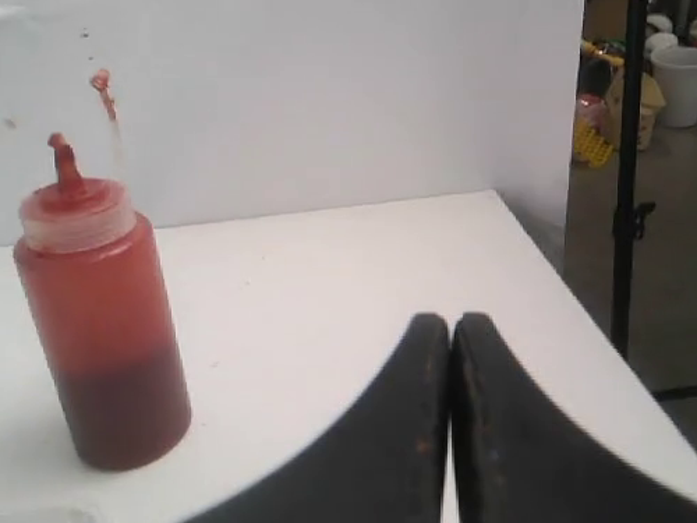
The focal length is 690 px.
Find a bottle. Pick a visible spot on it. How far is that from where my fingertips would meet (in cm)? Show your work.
Where the fingertips would meet: at (448, 399), depth: about 12.0 cm
Bottle: at (85, 255), depth: about 36.9 cm
Forward = object depth - fingertip depth = 36.9 - 12.0 = 24.9 cm
Right of the fingertips: about -19.0 cm
Down from the fingertips: about -0.7 cm
Straight-line distance = sqrt(forward^2 + right^2 + down^2) = sqrt(24.9^2 + (-19.0)^2 + (-0.7)^2) = 31.3 cm
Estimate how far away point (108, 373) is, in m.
0.399
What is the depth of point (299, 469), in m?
0.069
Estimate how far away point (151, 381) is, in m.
0.420
